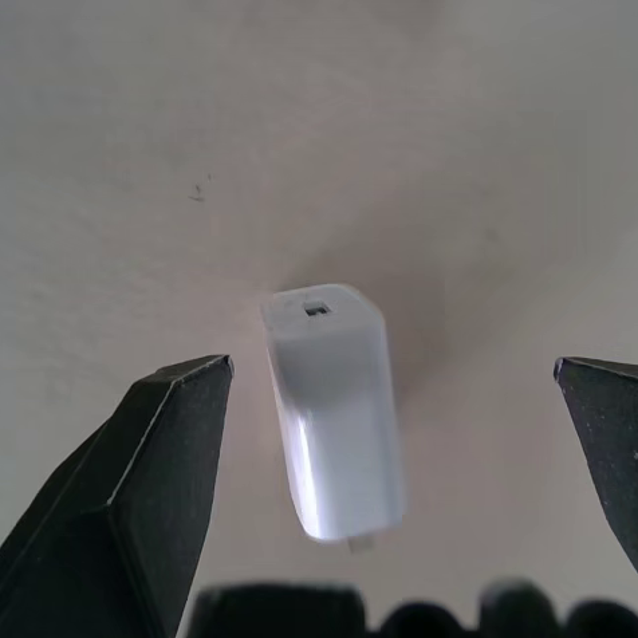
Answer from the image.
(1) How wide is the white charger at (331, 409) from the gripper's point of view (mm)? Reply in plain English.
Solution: Maybe 24 mm.
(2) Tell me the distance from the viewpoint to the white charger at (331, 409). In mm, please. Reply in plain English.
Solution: The camera is 104 mm from the white charger at (331, 409).
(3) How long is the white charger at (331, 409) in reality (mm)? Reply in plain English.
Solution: Around 57 mm, longest side.
